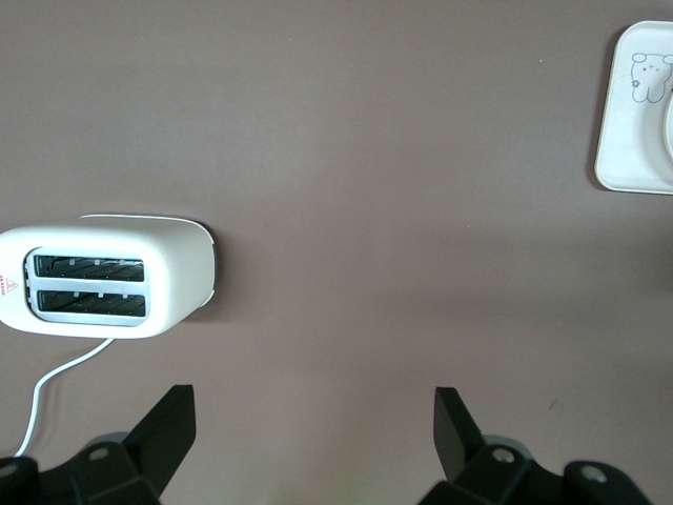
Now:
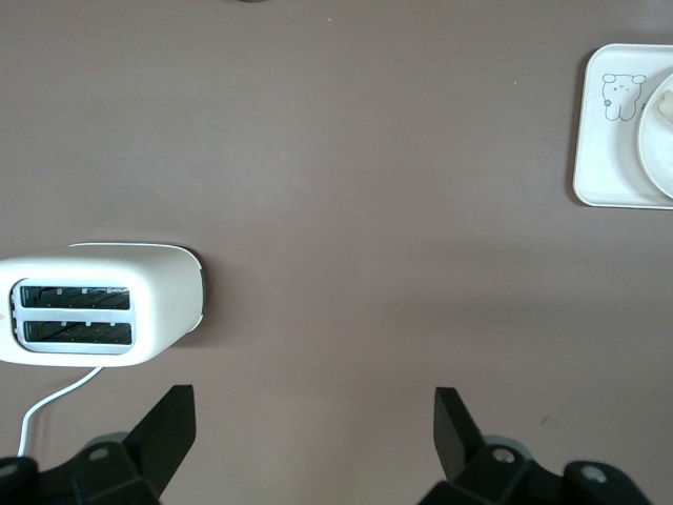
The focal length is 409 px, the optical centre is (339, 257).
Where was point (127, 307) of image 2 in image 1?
[141, 279]
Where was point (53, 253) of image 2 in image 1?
[65, 222]
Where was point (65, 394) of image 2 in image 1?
[77, 364]
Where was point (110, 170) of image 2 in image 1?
[123, 141]
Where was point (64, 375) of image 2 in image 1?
[76, 345]
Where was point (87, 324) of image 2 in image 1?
[100, 295]
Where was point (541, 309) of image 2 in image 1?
[555, 294]
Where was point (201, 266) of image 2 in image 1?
[213, 241]
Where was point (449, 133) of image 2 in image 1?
[470, 111]
